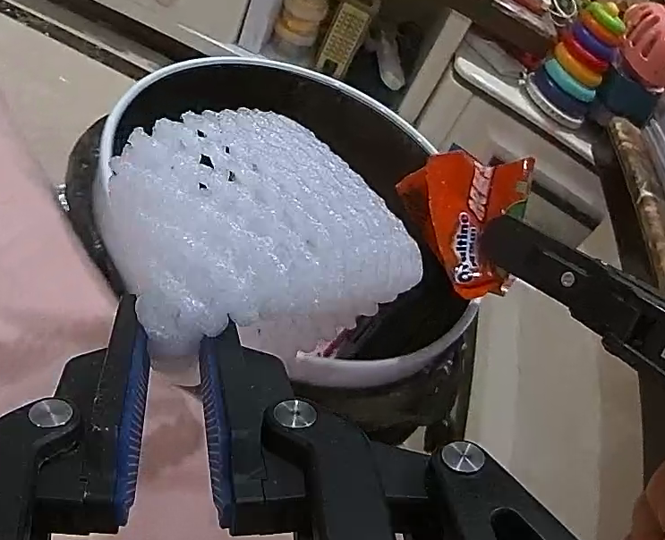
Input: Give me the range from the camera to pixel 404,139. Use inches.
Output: That's 13.1 inches.
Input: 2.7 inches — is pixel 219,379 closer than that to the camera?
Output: No
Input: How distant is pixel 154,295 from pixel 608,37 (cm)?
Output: I'd say 100.4 centimetres.
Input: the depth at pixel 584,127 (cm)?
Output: Approximately 100.0 centimetres.
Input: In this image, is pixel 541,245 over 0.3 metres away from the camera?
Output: No
